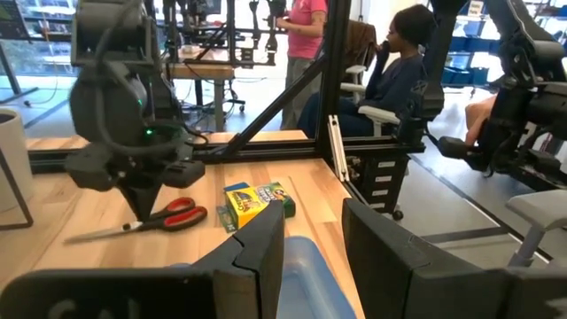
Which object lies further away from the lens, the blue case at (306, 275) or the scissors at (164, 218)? scissors
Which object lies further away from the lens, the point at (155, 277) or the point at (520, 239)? point at (520, 239)
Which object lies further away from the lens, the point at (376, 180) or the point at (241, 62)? point at (241, 62)
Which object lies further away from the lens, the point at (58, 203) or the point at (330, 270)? point at (58, 203)
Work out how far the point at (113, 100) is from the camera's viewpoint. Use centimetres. 27
